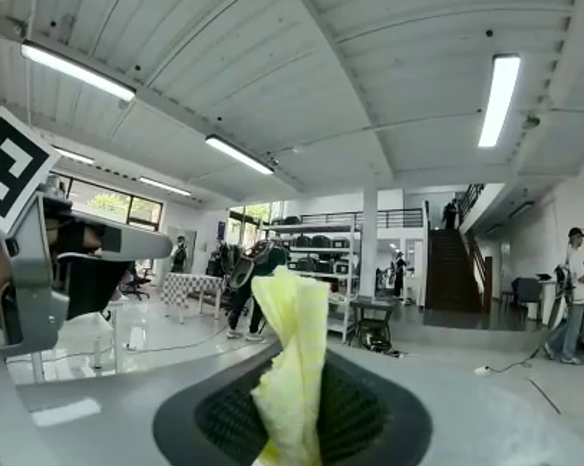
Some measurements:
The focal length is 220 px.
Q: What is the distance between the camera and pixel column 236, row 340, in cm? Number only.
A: 267.9
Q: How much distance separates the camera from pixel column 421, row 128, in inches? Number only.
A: 88.2
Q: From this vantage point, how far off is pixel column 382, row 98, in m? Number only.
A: 1.928
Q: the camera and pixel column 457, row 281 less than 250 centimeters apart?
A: No.
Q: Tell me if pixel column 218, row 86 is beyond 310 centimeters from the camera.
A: No.
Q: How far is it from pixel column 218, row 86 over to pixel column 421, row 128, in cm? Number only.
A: 236.5
